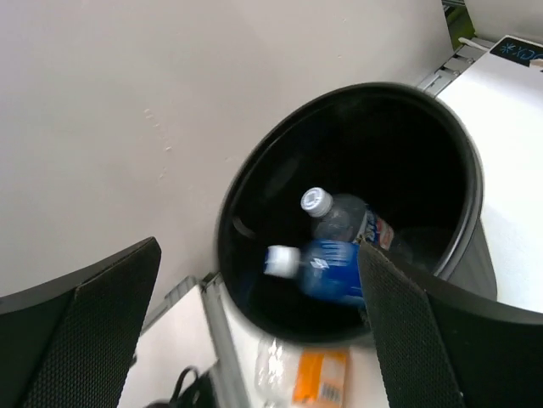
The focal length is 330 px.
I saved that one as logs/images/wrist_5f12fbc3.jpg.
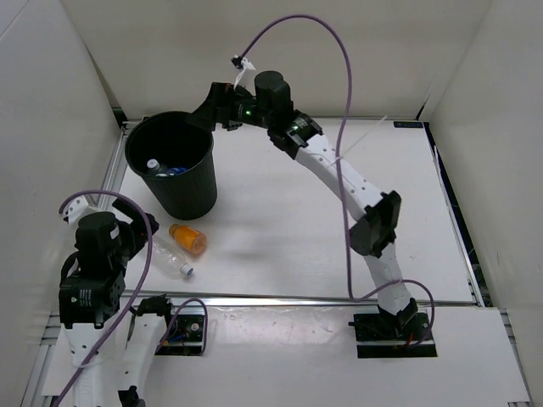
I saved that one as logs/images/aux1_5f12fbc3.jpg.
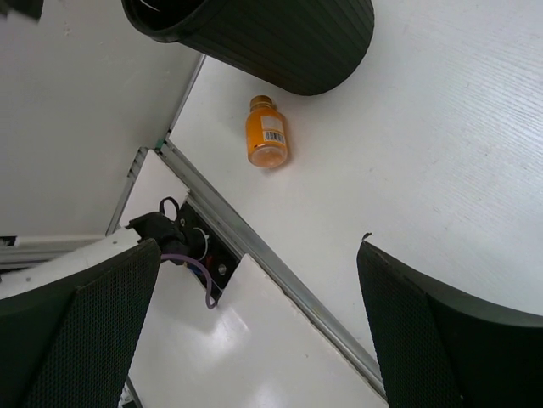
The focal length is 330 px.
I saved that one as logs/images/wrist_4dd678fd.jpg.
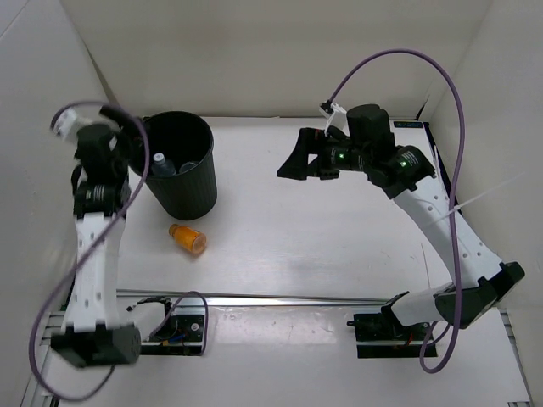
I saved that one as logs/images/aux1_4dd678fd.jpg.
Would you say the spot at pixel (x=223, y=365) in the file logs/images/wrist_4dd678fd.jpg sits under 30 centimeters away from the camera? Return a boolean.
False
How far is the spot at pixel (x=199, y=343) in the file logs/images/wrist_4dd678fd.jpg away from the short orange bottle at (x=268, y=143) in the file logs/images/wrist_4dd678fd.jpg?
42.2 centimeters.
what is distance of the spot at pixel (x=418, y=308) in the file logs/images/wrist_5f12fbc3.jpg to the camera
8.8 centimeters.
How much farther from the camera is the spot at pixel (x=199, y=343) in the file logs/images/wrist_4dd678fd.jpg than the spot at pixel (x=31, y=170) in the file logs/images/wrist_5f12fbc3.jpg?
16.3 centimeters.
